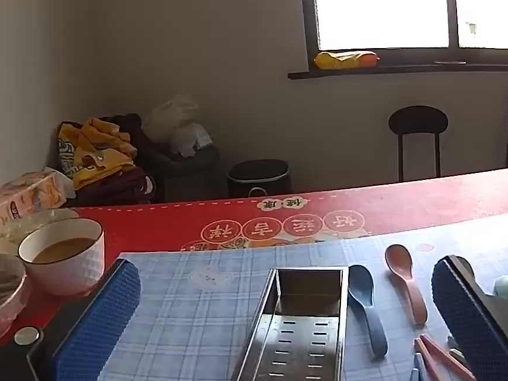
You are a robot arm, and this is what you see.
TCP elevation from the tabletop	23.0 cm.
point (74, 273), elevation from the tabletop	4.6 cm.
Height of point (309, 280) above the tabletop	2.4 cm.
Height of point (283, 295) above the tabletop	0.0 cm.
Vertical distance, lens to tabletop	30.1 cm.
